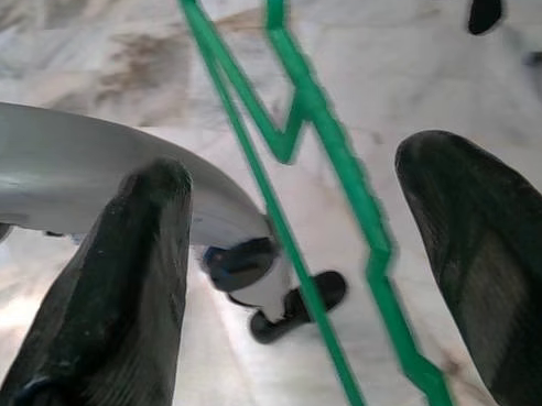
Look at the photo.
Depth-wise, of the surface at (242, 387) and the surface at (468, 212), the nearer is the surface at (468, 212).
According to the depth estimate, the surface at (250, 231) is 16 inches from the camera.
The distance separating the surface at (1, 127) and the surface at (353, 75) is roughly 30 inches.
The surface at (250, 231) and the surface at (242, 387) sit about 17 inches from each other.
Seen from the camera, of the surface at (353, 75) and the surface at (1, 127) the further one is the surface at (353, 75).
